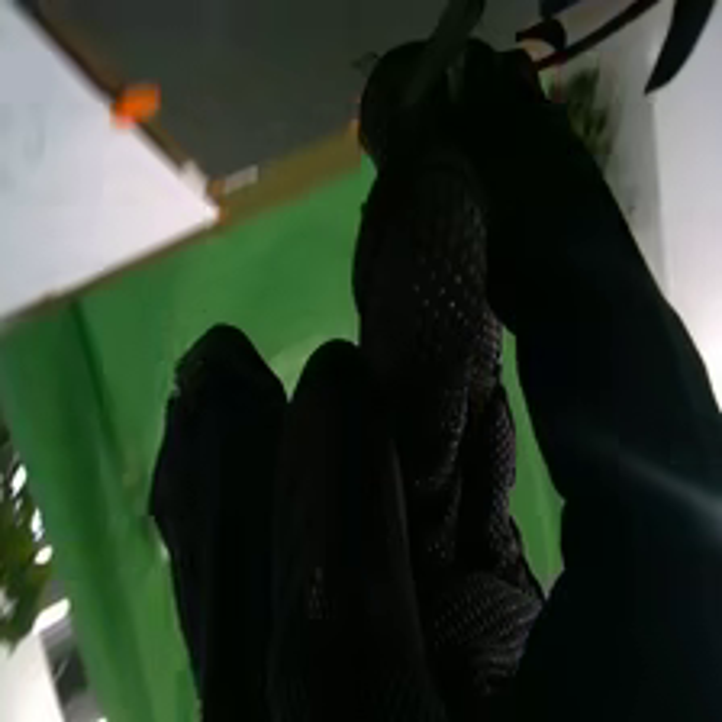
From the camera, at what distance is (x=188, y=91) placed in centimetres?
16.1

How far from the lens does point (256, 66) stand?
0.165 metres

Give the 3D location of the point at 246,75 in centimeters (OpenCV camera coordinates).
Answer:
(-5.5, -7.4, 16.8)

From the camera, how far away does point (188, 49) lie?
5.48 inches

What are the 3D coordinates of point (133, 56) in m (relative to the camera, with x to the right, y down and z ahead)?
(-0.084, -0.062, 0.132)

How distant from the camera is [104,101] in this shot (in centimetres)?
14.5

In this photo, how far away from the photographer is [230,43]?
14.6 cm

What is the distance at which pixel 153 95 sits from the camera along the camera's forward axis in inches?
6.02

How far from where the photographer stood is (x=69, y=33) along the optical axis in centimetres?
11.4

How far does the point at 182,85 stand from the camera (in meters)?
0.156
